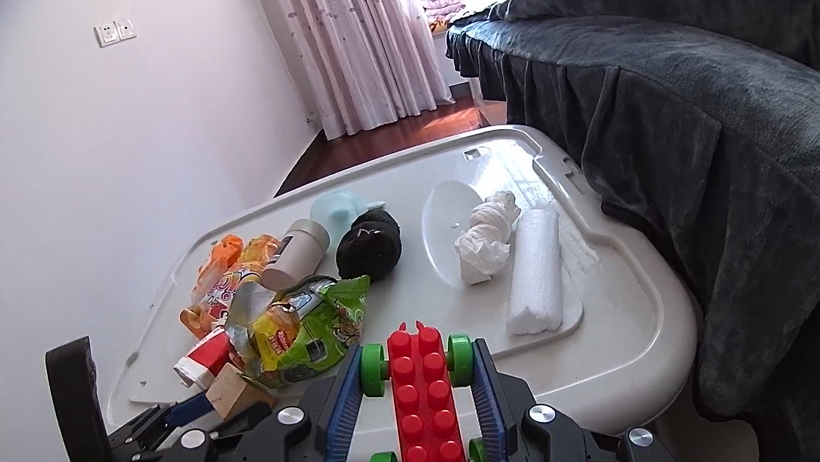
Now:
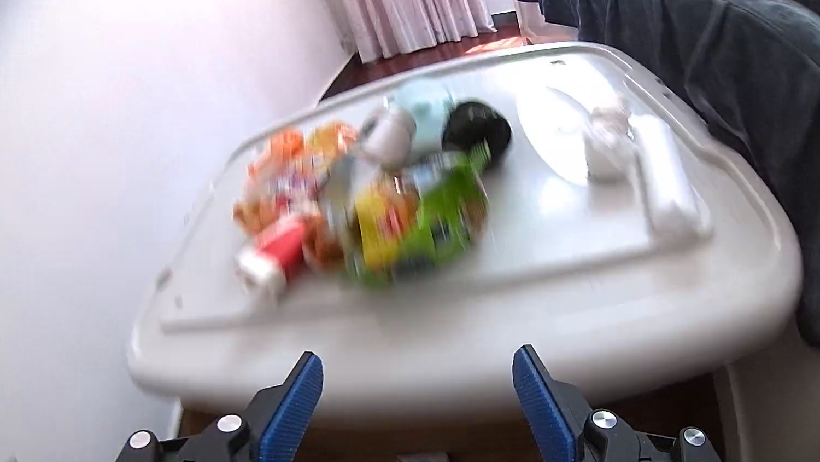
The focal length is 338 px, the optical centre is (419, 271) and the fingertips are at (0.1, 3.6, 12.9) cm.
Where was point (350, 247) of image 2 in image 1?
[252, 358]
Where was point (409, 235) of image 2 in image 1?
[291, 351]
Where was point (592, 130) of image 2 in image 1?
[464, 236]
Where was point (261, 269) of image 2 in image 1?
[193, 370]
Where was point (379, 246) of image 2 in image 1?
[272, 358]
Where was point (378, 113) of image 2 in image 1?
[296, 227]
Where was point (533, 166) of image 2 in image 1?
[420, 269]
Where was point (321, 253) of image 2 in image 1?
[239, 357]
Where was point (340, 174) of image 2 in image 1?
[242, 300]
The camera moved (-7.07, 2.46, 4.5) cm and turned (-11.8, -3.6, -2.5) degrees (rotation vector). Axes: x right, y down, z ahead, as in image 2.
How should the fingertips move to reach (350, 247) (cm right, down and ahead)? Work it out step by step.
Match in image 1: (252, 358)
Lens distortion: too large to triangulate
Depth by eye: about 17.6 cm
Right of the camera = (x - centre x) * depth / focal length = (350 - 419) * 17.6 / 338 = -3.6 cm
Down from the camera = (y - centre y) * depth / focal length = (247 - 271) * 17.6 / 338 = -1.2 cm
Offset = (right, down, depth) - fingertips = (-3.6, -1.2, 17.6) - (0.1, 3.6, 12.9) = (-3.7, -4.8, 4.7) cm
Is that point where the fingertips would close? no
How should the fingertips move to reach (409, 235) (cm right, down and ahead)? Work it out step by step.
Match in image 1: (291, 351)
Lens distortion: too large to triangulate
Depth by eye: about 18.0 cm
Right of the camera = (x - centre x) * depth / focal length = (409 - 419) * 18.0 / 338 = -0.5 cm
Down from the camera = (y - centre y) * depth / focal length = (235 - 271) * 18.0 / 338 = -1.9 cm
Offset = (right, down, depth) - fingertips = (-0.5, -1.9, 18.0) - (0.1, 3.6, 12.9) = (-0.6, -5.5, 5.1) cm
Is that point where the fingertips would close? no
